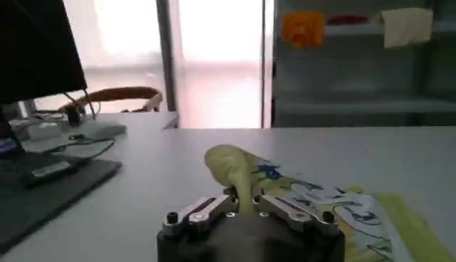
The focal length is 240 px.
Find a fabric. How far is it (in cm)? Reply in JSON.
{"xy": [407, 22], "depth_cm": 101.1}
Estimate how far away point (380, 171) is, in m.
0.41
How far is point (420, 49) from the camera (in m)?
1.35
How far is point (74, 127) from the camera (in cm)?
68.2
